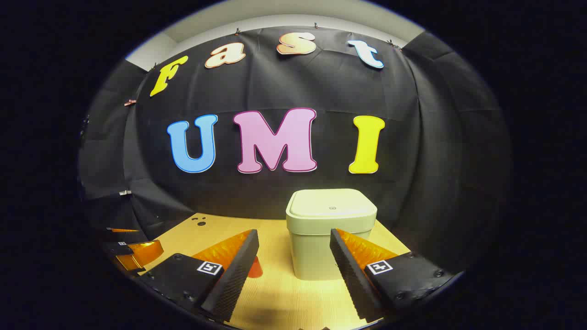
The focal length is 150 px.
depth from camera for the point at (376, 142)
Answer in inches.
24.2 inches

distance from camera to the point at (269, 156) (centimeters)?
63.3 centimeters

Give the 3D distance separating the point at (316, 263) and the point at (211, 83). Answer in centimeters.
87.2 centimeters

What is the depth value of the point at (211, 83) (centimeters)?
49.9 centimeters

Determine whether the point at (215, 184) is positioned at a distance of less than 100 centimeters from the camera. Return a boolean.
True

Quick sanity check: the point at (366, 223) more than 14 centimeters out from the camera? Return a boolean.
True

